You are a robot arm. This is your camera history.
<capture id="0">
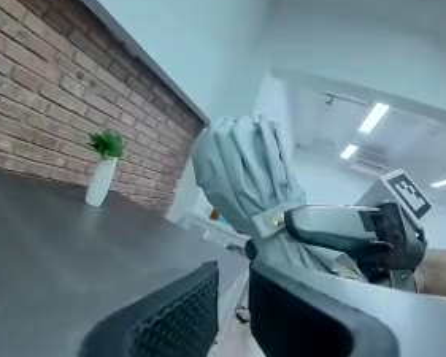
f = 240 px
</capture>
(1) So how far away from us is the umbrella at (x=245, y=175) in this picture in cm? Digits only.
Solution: 18.9
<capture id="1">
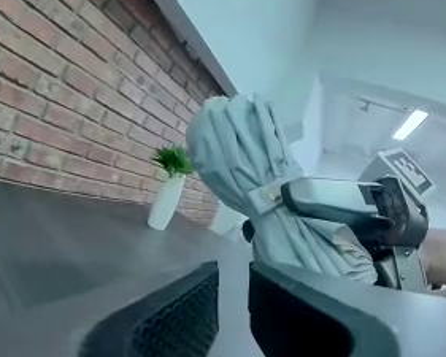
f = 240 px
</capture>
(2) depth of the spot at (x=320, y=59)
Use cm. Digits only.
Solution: 179.1
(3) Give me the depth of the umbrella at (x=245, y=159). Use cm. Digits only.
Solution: 18.0
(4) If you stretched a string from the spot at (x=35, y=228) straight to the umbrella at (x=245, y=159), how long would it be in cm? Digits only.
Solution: 47.9
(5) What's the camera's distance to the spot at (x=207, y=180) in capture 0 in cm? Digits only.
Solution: 20.4
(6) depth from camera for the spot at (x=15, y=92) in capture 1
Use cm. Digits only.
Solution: 46.0
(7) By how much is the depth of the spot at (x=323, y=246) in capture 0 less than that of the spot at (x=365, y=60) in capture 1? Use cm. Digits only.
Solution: 147.0
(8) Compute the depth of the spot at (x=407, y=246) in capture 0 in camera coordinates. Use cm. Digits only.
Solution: 16.8
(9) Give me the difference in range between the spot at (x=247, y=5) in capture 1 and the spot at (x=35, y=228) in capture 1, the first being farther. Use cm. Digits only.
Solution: 51.1
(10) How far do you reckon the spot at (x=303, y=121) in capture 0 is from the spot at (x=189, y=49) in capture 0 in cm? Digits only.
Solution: 405.5
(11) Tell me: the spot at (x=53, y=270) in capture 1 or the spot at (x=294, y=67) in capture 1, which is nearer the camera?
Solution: spot at (x=53, y=270) in capture 1
